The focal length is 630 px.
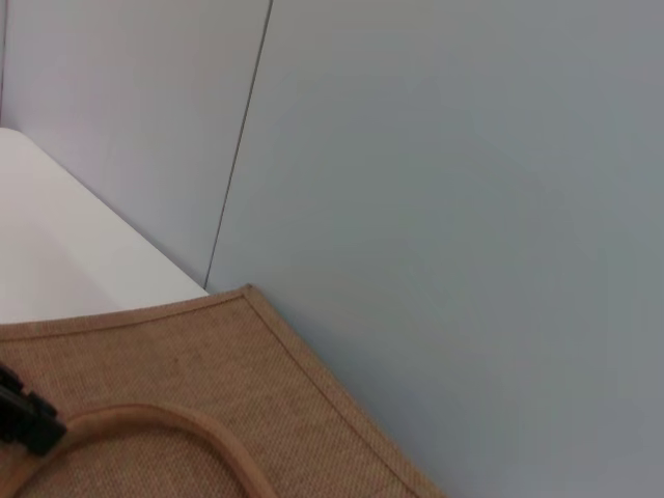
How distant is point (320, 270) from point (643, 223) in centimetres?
23.3

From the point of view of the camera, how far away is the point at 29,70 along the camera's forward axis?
0.75 m

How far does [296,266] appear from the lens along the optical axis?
49.4 centimetres

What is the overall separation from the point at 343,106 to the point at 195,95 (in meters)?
0.17

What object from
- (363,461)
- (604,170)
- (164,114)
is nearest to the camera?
(604,170)

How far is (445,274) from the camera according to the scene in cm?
40.0

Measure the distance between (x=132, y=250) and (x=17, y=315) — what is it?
147 mm

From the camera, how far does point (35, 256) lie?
1.810 ft

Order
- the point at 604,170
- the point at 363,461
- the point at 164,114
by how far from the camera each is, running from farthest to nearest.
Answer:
the point at 164,114 > the point at 363,461 > the point at 604,170

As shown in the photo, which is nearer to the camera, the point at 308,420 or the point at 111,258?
the point at 308,420

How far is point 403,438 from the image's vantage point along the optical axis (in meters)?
0.45

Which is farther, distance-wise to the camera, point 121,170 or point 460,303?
point 121,170

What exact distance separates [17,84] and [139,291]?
39.7cm

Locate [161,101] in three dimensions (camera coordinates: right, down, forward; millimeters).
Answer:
(-162, -136, 580)

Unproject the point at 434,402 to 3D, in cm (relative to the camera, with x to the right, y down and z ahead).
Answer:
(6.4, 10.2, 42.2)

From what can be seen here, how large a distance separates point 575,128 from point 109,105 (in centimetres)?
47.9

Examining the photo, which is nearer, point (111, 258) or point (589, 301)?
point (589, 301)

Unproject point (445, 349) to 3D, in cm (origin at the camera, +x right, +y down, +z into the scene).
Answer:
(7.0, 6.5, 40.9)

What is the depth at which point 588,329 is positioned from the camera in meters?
0.34

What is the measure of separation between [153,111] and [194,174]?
81 millimetres

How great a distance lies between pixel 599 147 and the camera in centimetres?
32.4

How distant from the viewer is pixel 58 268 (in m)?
0.55

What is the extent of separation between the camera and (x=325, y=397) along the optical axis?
1.416ft
